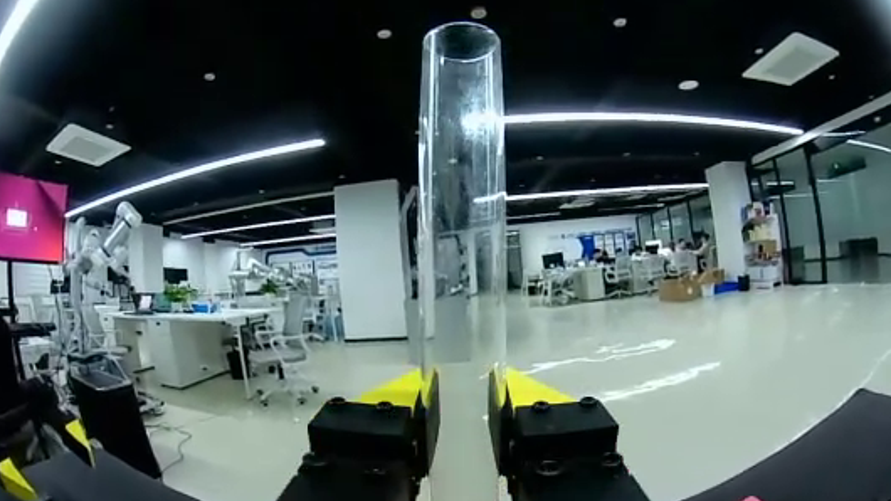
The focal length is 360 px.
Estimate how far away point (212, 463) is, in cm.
132.9
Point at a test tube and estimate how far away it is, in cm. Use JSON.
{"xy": [459, 148], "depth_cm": 9.0}
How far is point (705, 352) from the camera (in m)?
2.71
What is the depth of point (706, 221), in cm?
547.2
